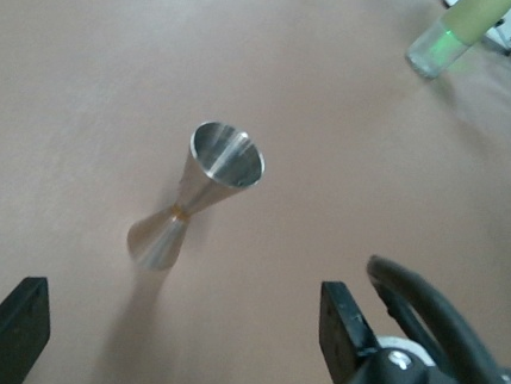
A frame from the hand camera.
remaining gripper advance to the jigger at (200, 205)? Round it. About 13 centimetres
